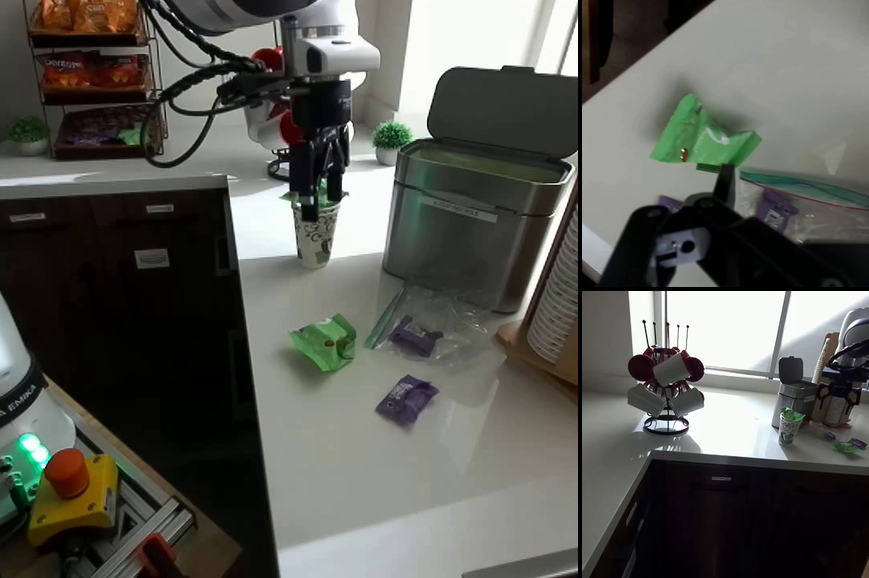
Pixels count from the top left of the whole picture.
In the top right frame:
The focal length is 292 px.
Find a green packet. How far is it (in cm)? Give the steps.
Location: (704, 137)
Edge pixels: (667, 123), (737, 166)
Apparent size = √((737 - 667)² + (166 - 123)²) = 82 px
True size ≈ 8.7 cm
Depth = focal length × true size / apparent size = 292 × 8.7 / 82 = 31.0 cm
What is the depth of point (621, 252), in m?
0.088
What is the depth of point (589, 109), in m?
0.330
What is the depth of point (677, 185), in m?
0.367
